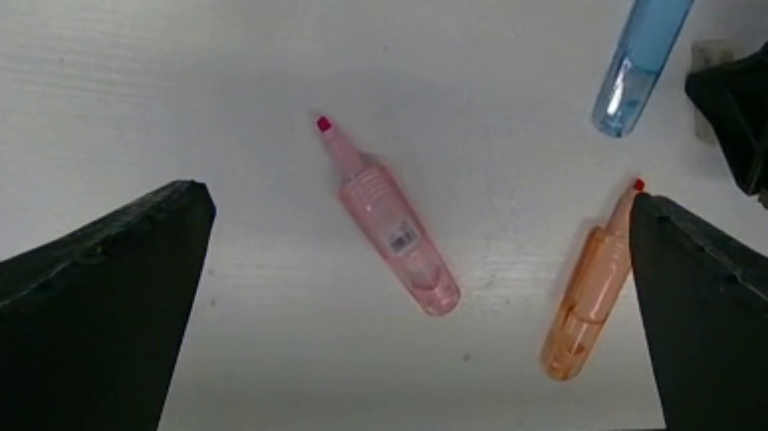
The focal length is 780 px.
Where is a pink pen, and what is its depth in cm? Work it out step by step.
Position in the image: (374, 199)
Opposite edges: (317, 121), (453, 307)
Size in pixels = sqrt((453 - 317)**2 + (307 - 121)**2) = 230 px
Physical size ~ 11.7 cm
Depth = focal length * physical size / size in pixels = 780 * 11.7 / 230 = 39.7 cm
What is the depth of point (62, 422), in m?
0.095
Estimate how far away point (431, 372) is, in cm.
40.4
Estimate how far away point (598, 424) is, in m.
0.436
